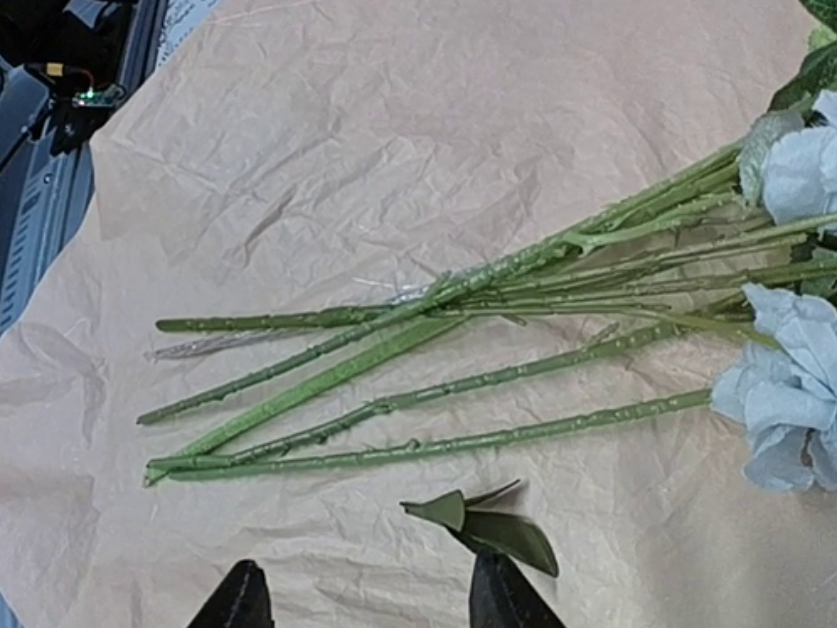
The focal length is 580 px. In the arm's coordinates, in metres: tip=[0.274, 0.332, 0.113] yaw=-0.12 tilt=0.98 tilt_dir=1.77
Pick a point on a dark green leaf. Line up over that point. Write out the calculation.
Dark green leaf: pixel (445, 510)
Where the gripper would land: (501, 565)
Gap right in the picture ≈ -0.015 m
Gap up in the picture ≈ 0.020 m
Picture right, in the arm's axes = (cos(yaw), sin(yaw)) = (cos(-0.12), sin(-0.12)) = (0.993, -0.120)
Picture up, in the arm's axes = (-sin(yaw), cos(yaw)) = (0.120, 0.993)
Move = gap right · picture right + gap up · picture up = -0.015 · (0.993, -0.120) + 0.020 · (0.120, 0.993) = (-0.012, 0.022) m
New position = tip + move = (0.274, 0.332) + (-0.012, 0.022) = (0.262, 0.354) m
Distance to move = √((-0.012)² + 0.022²) = 0.025 m
Lined up already (within 0.02 m)? 0.025 ≥ 0.02, so no
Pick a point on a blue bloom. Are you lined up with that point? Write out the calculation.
Blue bloom: pixel (815, 401)
Where the gripper would land: (501, 565)
Gap right in the picture ≈ 0.099 m
Gap up in the picture ≈ 0.028 m
Picture right, in the arm's axes = (cos(yaw), sin(yaw)) = (cos(-0.12), sin(-0.12)) = (0.993, -0.120)
Picture up, in the arm's axes = (-sin(yaw), cos(yaw)) = (0.120, 0.993)
Move = gap right · picture right + gap up · picture up = 0.099 · (0.993, -0.120) + 0.028 · (0.120, 0.993) = (0.102, 0.016) m
New position = tip + move = (0.274, 0.332) + (0.102, 0.016) = (0.376, 0.348) m
Distance to move = √(0.102² + 0.016²) = 0.103 m
Lined up (within 0.02 m)? 0.103 ≥ 0.02, so no
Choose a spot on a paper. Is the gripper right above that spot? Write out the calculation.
Paper: pixel (455, 69)
Where the gripper would land: (501, 565)
Gap right in the picture ≈ 0.007 m (as if seen from straight overhead; perspective puts the point's pixel left of the landing spot)
Gap up in the picture ≈ 0.217 m
Picture right, in the arm's axes = (cos(yaw), sin(yaw)) = (cos(-0.12), sin(-0.12)) = (0.993, -0.120)
Picture up, in the arm's axes = (-sin(yaw), cos(yaw)) = (0.120, 0.993)
Move = gap right · picture right + gap up · picture up = 0.007 · (0.993, -0.120) + 0.217 · (0.120, 0.993) = (0.033, 0.215) m
New position = tip + move = (0.274, 0.332) + (0.033, 0.215) = (0.307, 0.547) m
Distance to move = √(0.033² + 0.215²) = 0.218 m
Lined up (within 0.02 m)? 0.218 ≥ 0.02, so no
